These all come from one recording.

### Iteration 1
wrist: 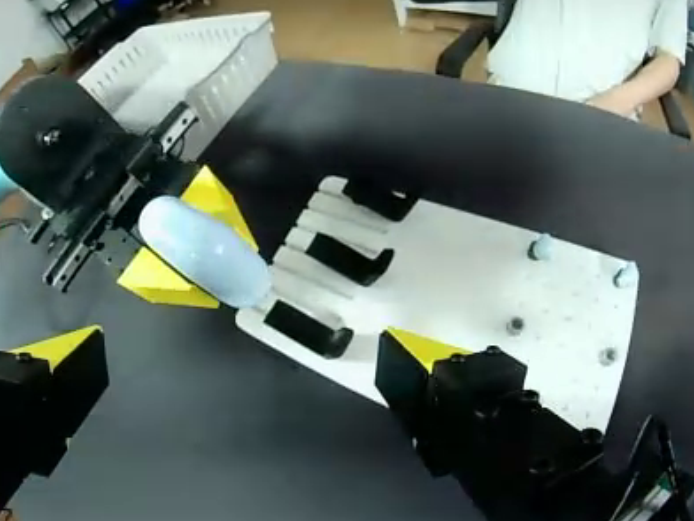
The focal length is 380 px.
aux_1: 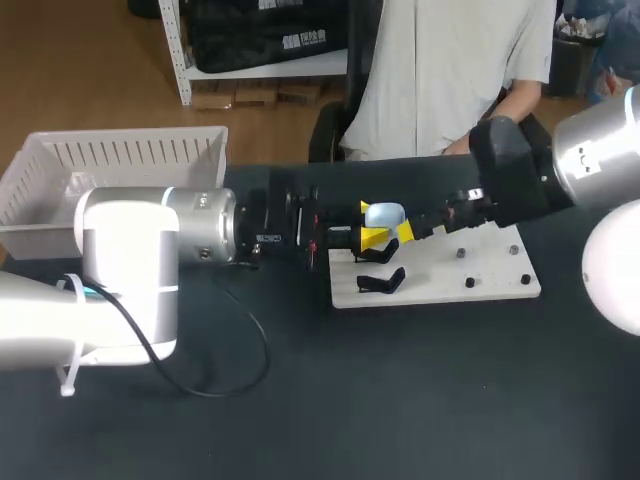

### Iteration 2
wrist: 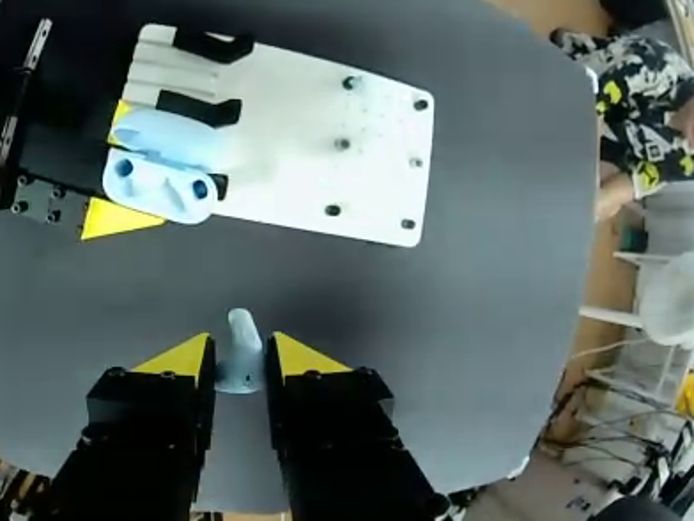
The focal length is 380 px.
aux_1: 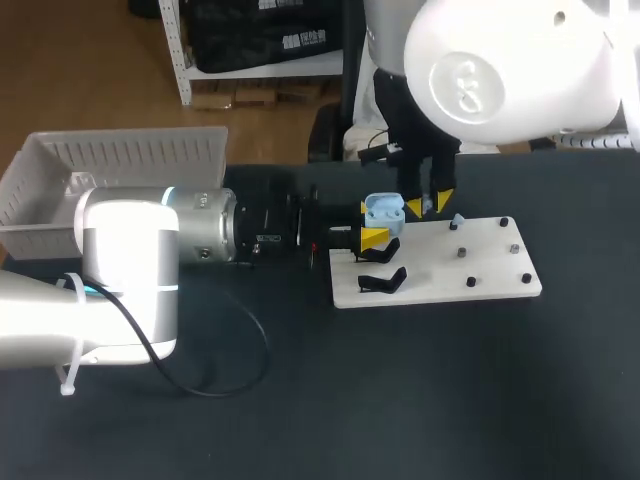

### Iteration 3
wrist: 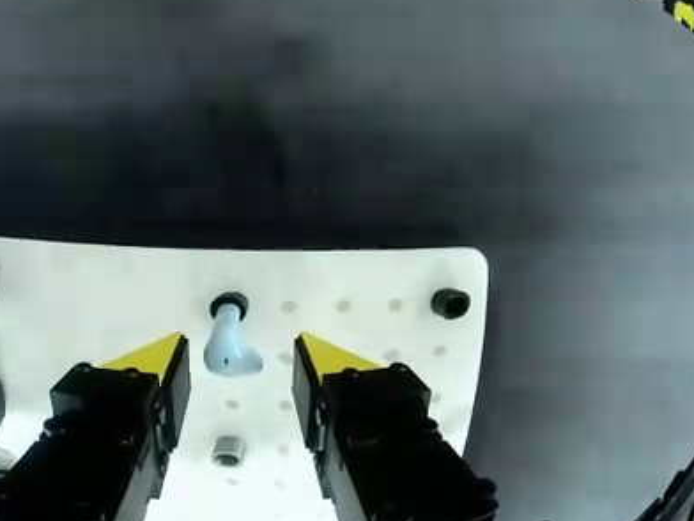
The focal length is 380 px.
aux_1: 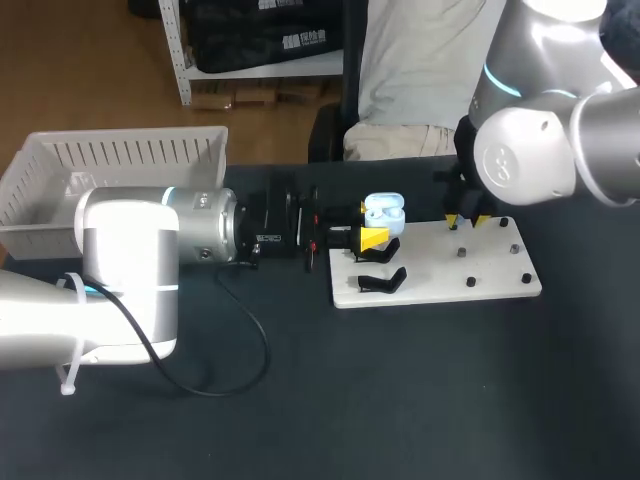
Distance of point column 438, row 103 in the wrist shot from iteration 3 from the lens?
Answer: 0.147 metres.
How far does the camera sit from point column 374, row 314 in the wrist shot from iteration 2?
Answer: 0.370 metres.
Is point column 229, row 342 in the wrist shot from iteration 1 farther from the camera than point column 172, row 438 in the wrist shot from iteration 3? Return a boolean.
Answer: True
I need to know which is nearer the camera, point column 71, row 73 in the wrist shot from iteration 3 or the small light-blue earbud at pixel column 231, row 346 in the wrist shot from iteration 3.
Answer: The small light-blue earbud at pixel column 231, row 346 in the wrist shot from iteration 3.
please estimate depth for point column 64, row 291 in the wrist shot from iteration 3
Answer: 0.120 metres.
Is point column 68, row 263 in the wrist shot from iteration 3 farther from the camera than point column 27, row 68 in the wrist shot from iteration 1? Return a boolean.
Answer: False
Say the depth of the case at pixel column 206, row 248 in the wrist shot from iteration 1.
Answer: 0.122 metres.
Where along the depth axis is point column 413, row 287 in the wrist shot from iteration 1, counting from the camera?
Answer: 0.275 metres.
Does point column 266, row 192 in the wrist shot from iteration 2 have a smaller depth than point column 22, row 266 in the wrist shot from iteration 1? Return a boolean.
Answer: True
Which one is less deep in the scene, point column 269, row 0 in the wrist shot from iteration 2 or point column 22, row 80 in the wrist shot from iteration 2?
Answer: Point column 22, row 80 in the wrist shot from iteration 2.
